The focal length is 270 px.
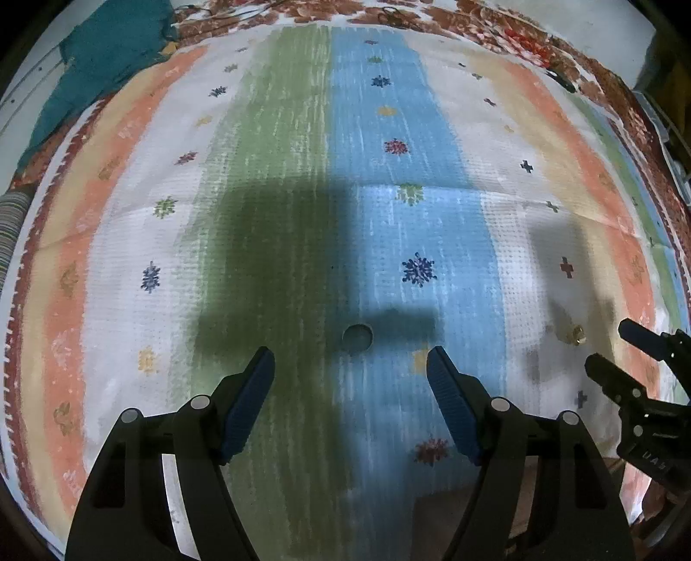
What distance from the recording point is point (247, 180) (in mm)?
181

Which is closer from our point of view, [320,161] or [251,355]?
[251,355]

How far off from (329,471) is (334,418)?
0.110 feet

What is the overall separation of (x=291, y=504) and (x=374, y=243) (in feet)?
0.570

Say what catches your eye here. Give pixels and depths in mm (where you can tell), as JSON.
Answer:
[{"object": "striped cloth", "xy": [281, 173], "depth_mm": 185}, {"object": "dark silver ring", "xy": [356, 338]}, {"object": "teal cloth", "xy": [107, 56]}]

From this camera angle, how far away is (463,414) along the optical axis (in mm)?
75

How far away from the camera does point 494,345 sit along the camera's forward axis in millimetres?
155

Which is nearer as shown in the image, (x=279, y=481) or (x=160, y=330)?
(x=279, y=481)

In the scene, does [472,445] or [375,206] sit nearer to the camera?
[472,445]

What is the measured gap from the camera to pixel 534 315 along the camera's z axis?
161 mm

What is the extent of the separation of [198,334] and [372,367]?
10.8cm

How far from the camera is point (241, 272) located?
158 millimetres

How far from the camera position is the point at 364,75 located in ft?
0.774

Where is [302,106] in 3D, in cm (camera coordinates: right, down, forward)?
(-4.7, -17.3, 21.3)

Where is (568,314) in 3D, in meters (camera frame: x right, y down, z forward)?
(0.178, 0.025, 0.162)

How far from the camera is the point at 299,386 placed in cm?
14.0

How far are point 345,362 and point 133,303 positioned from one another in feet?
0.513

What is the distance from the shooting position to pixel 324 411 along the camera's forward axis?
0.450 feet
